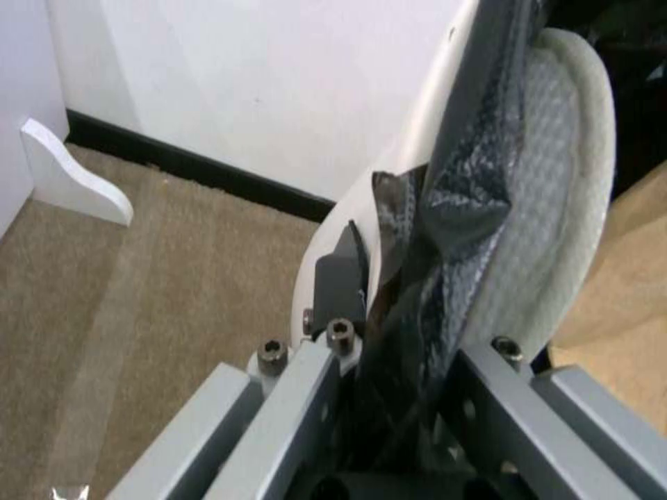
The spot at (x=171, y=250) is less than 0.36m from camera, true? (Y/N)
N
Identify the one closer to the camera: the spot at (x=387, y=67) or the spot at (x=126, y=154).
spot at (x=387, y=67)
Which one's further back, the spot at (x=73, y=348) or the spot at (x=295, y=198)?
spot at (x=295, y=198)
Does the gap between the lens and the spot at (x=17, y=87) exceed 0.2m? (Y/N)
Y
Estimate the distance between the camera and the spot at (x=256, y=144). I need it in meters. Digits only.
0.617
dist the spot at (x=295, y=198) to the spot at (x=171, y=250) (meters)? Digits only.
0.244
